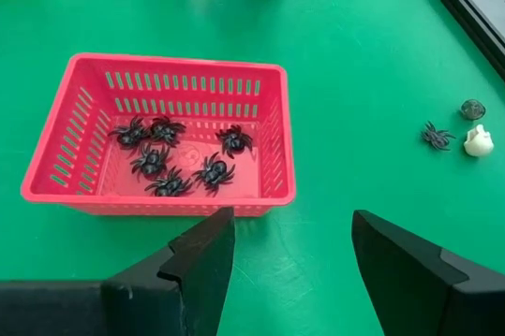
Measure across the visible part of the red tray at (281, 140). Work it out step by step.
True size ≈ 15.1 cm
Opposite edges: (43, 131), (290, 144)
Apparent size = √((290 - 43)² + (144 - 131)²) = 247 px
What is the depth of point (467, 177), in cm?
27.2
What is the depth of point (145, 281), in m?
0.06
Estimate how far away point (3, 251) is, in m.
0.20
